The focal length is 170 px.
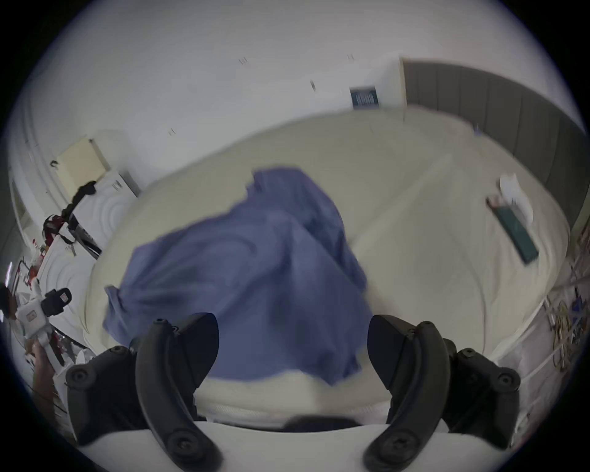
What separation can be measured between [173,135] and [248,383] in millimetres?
1390

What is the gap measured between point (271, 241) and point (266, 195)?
0.118 m

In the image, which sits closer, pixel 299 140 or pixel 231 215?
pixel 231 215

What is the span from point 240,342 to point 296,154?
51.0 centimetres

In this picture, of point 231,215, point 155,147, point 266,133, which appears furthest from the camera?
point 155,147

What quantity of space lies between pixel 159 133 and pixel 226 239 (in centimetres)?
123.8

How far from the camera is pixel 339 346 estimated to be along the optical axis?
6.58 inches

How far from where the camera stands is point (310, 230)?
27.9 centimetres

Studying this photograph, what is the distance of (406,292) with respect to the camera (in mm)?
187

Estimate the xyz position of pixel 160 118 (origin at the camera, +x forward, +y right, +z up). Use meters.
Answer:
(0.772, -0.918, 0.809)

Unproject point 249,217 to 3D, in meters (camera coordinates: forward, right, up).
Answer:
(0.327, -0.088, 0.036)

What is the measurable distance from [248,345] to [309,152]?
1.674 feet

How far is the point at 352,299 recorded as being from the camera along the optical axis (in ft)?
0.649

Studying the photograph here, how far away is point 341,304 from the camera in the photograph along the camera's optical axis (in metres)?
0.198

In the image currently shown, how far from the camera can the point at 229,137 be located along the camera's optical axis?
0.969 metres

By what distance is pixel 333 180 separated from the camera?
36.5cm

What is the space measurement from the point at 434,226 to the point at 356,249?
0.471 ft

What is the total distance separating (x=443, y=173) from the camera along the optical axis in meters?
0.291

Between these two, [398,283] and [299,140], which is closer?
[398,283]

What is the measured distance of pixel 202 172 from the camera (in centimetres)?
69.8

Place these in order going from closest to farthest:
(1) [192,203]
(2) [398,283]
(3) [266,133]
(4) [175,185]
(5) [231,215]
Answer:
(2) [398,283] → (5) [231,215] → (1) [192,203] → (4) [175,185] → (3) [266,133]

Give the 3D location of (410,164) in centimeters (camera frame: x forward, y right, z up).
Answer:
(33.7, 27.7, 17.1)
